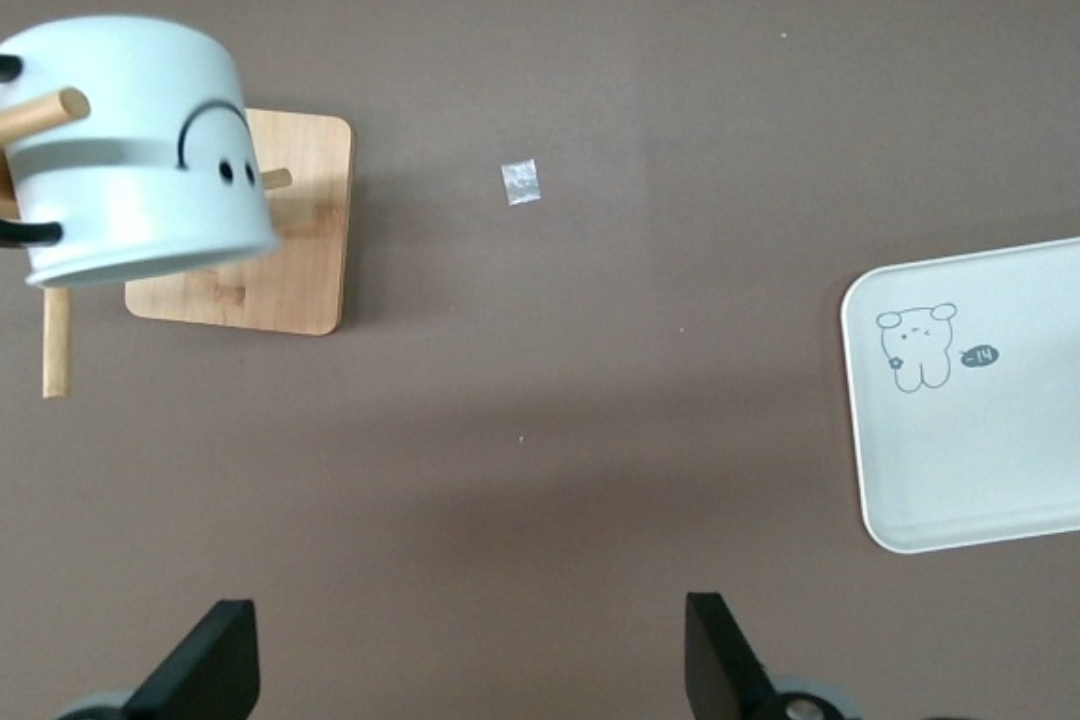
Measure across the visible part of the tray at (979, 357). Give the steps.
Real span ≈ 21.8 cm
Edges: (974, 255), (1007, 538)
Span in pixels = √((1007 - 974)² + (538 - 255)²) = 285 px
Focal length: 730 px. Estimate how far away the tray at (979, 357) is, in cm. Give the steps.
Depth = focal length · real span / span in pixels = 730 · 21.8 / 285 = 55.8 cm
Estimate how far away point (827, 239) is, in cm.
53.2
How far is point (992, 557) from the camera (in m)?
0.552
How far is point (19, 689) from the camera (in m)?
0.574
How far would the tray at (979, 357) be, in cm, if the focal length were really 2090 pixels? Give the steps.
Depth = focal length · real span / span in pixels = 2090 · 21.8 / 285 = 159.9 cm
